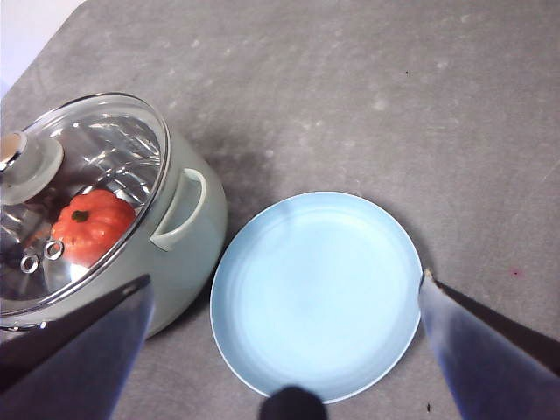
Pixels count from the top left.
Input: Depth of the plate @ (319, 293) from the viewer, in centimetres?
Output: About 37.8 centimetres.
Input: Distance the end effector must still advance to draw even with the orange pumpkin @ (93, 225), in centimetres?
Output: Estimated 22.8 centimetres.
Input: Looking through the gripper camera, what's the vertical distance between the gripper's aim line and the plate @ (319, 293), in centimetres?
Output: About 14.0 centimetres down.
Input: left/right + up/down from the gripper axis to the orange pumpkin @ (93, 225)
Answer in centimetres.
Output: The in-plane displacement from the gripper axis to the orange pumpkin @ (93, 225) amounts to 18.2 centimetres to the left and 7.7 centimetres down.
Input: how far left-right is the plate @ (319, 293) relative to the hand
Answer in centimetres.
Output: 3.2 centimetres to the right, roughly.
